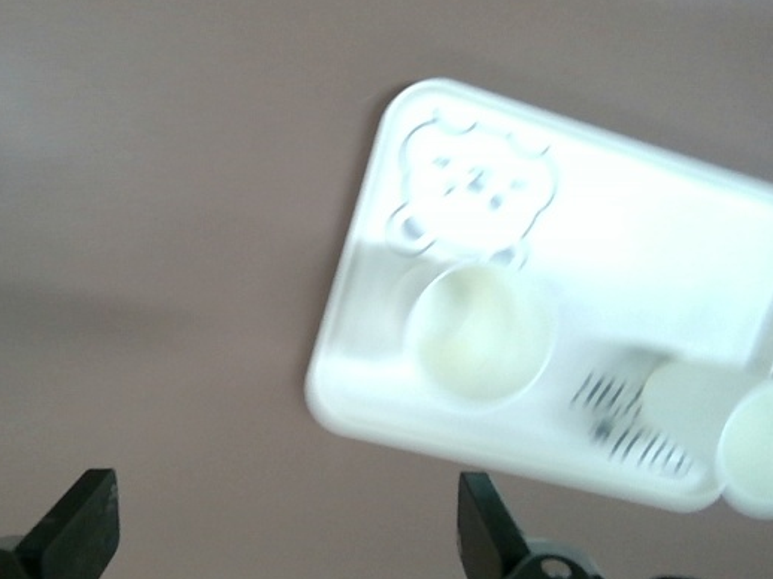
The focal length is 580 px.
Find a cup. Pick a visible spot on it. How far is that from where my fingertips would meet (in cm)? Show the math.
Where the fingertips would meet: pixel (287, 502), depth ≈ 16.4 cm
Cup: pixel (479, 329), depth ≈ 36.5 cm
Forward = object depth - fingertip depth = 36.5 - 16.4 = 20.1 cm
Right of the fingertips ≈ 10.9 cm
Down from the fingertips ≈ -3.4 cm
Distance = sqrt(forward^2 + right^2 + down^2) = sqrt(20.1^2 + 10.9^2 + (-3.4)^2) = 23.1 cm
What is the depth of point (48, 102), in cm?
32.4
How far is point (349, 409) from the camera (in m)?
0.360
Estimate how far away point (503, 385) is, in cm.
35.5
